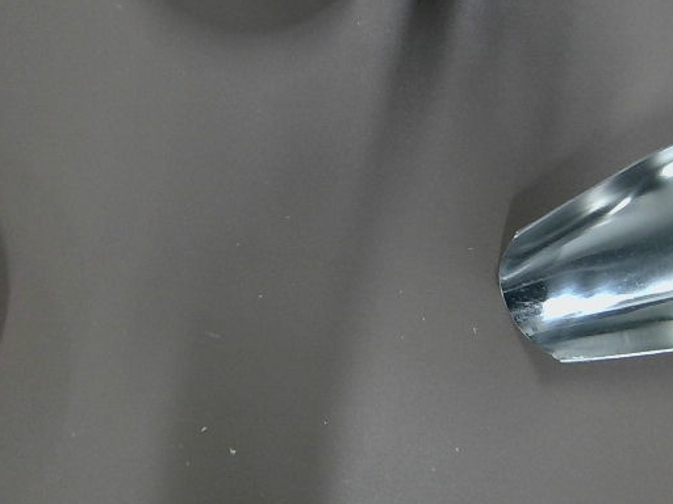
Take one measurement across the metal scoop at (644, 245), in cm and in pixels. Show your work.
Real size ≈ 9.4 cm
Endpoints: (635, 164), (658, 352)
Size in pixels = √((658 − 635)² + (352 − 164)²) = 189 px
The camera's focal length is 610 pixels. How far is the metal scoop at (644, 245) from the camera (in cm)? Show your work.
Depth = focal length × real size ÷ size in pixels = 610 × 9.4 ÷ 189 = 30.3 cm
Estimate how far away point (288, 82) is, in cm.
32.9
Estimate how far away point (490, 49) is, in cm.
32.7
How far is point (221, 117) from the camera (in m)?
0.329
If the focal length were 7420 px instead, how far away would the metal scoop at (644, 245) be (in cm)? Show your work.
Depth = focal length × real size ÷ size in pixels = 7420 × 9.4 ÷ 189 = 369.0 cm
